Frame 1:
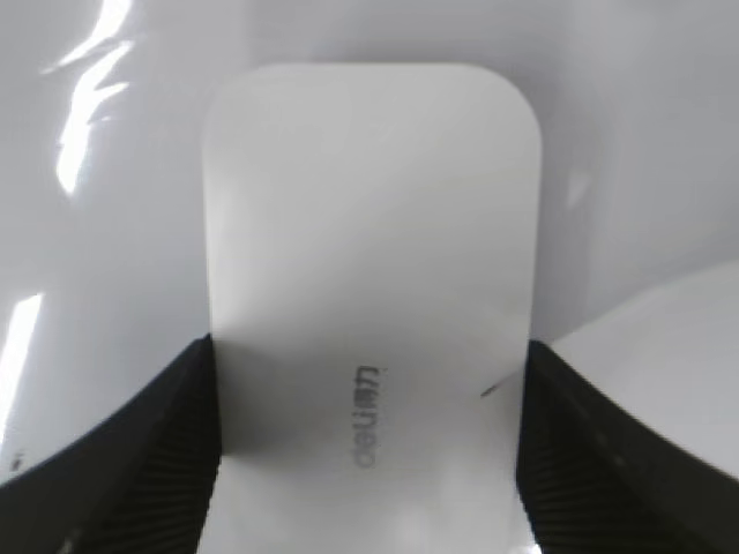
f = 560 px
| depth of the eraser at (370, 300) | 0.108 metres |
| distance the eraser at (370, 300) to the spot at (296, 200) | 0.023 metres |
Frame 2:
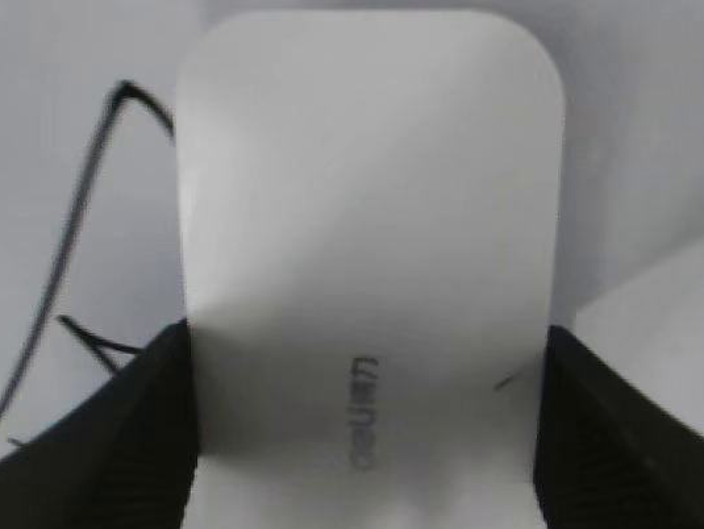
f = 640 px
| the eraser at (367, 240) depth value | 0.105 metres |
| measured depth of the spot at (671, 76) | 0.117 metres |
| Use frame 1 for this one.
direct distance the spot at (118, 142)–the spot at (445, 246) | 0.077 metres |
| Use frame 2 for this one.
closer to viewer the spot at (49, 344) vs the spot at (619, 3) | the spot at (619, 3) |
